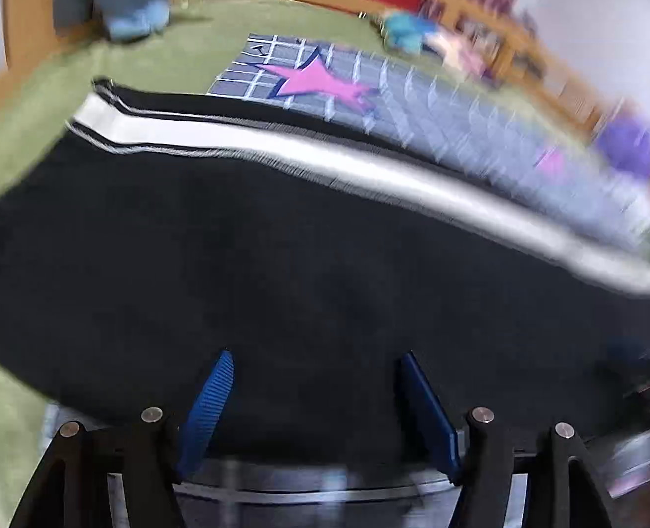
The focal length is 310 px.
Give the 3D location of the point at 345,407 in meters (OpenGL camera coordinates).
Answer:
(0.009, -0.062, -0.122)

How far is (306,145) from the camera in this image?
0.682ft

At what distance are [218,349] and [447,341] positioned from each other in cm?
12.0

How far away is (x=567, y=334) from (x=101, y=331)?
315mm

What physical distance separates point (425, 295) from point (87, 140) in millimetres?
249

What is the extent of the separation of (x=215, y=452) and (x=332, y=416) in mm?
52

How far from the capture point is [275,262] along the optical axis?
15.2cm

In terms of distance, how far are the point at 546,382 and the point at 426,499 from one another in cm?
12.0

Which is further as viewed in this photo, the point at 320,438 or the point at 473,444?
the point at 320,438

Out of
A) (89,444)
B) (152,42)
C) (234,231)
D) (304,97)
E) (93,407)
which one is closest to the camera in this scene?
(89,444)

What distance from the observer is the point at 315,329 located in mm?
140

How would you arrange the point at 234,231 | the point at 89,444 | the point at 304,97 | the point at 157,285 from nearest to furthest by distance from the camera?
the point at 89,444
the point at 157,285
the point at 234,231
the point at 304,97

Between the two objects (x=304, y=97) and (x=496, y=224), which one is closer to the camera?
(x=496, y=224)

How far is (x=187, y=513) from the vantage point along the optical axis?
0.078m

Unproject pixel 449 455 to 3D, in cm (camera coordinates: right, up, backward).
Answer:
(3.6, -5.3, -6.8)

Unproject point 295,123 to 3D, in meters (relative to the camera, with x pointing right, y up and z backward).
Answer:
(-0.022, 0.109, -0.218)

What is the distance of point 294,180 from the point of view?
0.615 feet

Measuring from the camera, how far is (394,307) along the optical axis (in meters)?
0.159

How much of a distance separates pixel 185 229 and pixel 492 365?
7.52 inches

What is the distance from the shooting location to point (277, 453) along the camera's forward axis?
104 millimetres

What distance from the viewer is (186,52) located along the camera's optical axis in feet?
1.116

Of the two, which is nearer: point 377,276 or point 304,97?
point 377,276

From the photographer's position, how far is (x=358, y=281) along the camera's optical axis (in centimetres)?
16.0
